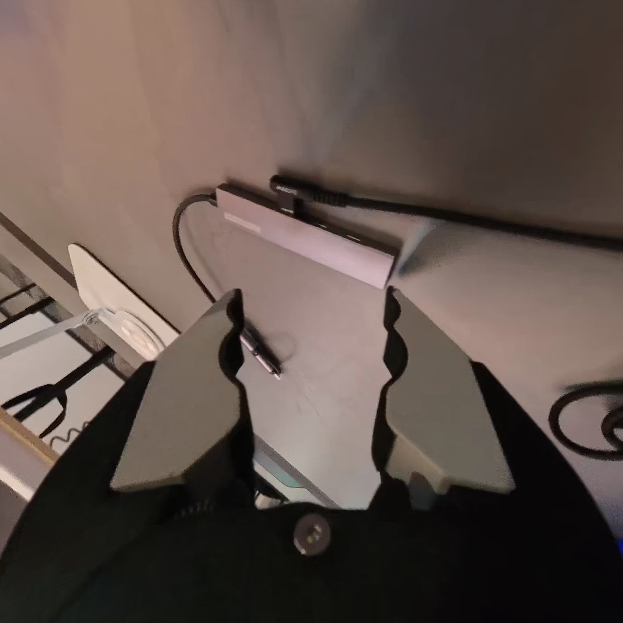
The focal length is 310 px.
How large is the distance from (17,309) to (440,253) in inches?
220.97

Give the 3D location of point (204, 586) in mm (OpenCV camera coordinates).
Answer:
(-15, 39, 42)

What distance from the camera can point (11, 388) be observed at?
11.342ft

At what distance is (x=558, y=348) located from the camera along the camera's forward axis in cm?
13.3

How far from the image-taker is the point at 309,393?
0.277 metres

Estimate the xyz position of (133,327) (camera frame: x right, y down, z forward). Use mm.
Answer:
(-221, 21, 383)

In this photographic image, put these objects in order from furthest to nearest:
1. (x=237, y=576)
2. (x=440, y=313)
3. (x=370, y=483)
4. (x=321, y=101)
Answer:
(x=370, y=483) > (x=440, y=313) > (x=321, y=101) > (x=237, y=576)

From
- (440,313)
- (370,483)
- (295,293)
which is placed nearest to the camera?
(440,313)

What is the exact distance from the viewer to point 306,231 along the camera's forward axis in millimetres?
157

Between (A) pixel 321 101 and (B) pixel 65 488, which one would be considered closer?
(B) pixel 65 488

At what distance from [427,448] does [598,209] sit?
98mm

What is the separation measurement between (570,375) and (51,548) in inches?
7.24

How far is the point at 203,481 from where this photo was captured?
6.4 cm

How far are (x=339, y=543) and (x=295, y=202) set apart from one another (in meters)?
0.139

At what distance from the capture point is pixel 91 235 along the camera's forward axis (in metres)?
0.306

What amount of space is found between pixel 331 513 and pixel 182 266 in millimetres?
242

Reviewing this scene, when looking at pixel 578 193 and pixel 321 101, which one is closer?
pixel 578 193

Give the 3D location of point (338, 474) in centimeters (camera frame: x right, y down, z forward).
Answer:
(3.3, 19.8, 36.3)

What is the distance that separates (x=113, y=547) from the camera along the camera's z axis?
0.164 feet

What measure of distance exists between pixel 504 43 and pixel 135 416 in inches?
5.54

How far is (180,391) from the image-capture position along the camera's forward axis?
80mm

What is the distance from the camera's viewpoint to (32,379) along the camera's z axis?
11.765 ft

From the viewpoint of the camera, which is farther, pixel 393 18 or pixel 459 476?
pixel 393 18
